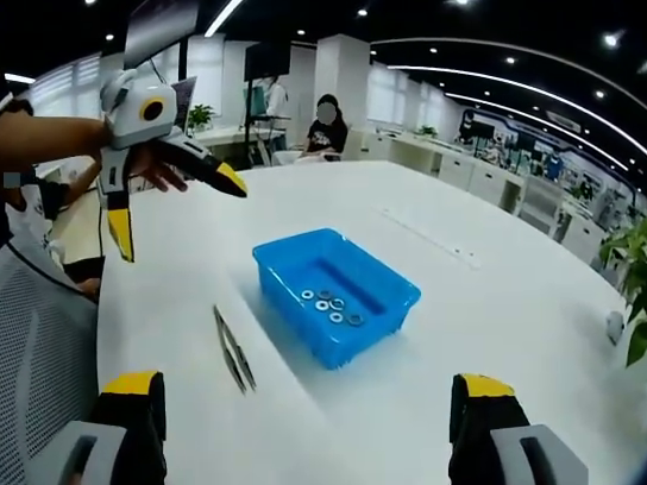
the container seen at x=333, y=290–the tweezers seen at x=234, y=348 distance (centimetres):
14
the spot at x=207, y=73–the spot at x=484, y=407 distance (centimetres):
440
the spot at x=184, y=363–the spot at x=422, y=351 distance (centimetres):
25
